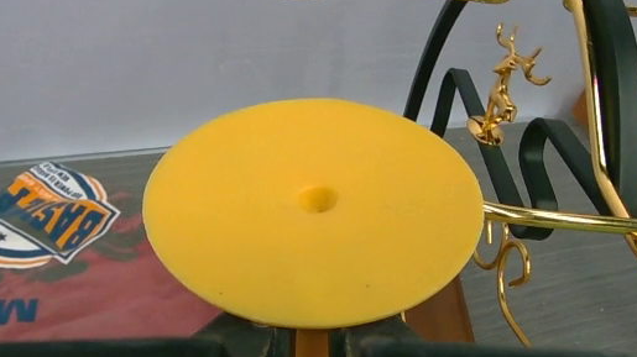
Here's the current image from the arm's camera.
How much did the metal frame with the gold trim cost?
The photo doesn't show what the metal frame cost, so I can't tell.
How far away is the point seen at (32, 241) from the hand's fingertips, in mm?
Roughly 332 millimetres.
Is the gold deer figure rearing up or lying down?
The gold deer figure is rearing up.
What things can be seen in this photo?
There is a large yellow oval disc, a gold and dark green metal frame with a gold deer figure, and a red item with a printed logo, in front of a pale wall.
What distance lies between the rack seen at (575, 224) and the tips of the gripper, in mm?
Roughly 82 millimetres.
